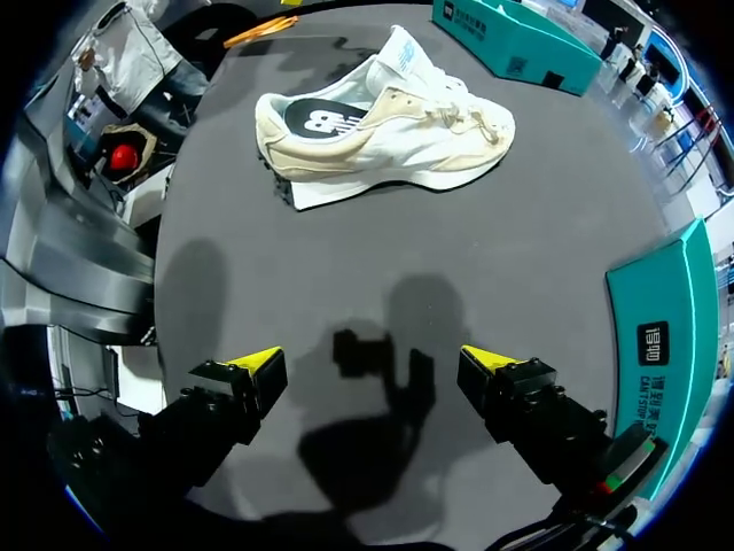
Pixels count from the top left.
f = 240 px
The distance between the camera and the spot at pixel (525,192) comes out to 250 millimeters.
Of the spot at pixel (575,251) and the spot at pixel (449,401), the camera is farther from the spot at pixel (575,251).
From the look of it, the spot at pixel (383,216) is 248 millimeters from the camera.
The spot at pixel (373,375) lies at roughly 206 millimeters from the camera.
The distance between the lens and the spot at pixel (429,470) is 174 millimeters.
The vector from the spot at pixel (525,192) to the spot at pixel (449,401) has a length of 254 millimeters.
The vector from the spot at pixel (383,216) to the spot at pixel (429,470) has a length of 271 millimeters.
